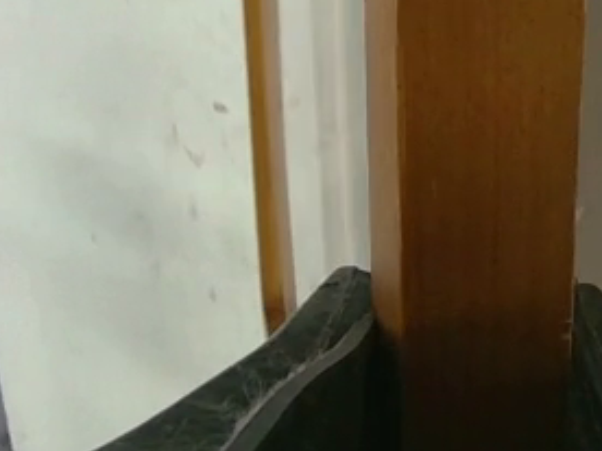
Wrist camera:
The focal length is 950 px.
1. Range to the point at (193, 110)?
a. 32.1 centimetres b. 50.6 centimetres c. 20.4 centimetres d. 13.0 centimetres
b
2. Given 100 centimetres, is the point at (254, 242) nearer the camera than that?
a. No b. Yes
b
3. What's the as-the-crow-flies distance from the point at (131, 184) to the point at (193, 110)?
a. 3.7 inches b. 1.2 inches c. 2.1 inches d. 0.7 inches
a
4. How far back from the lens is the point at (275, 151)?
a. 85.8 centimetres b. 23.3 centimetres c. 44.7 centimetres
c
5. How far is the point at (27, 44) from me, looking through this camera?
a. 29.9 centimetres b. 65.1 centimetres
b
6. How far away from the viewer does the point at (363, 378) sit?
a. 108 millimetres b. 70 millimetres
a
